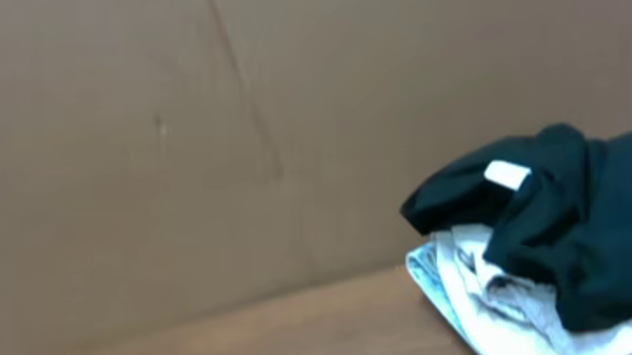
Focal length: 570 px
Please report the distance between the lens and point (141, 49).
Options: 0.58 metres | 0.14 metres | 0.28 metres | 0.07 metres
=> 0.58 metres
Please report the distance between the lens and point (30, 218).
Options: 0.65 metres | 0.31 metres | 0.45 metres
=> 0.65 metres
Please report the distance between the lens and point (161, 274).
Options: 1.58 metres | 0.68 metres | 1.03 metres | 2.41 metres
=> 0.68 metres
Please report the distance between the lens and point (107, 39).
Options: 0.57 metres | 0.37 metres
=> 0.57 metres
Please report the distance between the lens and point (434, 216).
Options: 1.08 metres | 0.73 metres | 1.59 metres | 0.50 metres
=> 0.50 metres
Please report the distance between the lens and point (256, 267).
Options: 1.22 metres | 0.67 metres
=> 0.67 metres
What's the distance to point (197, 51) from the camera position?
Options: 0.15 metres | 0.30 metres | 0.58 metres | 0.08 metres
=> 0.58 metres
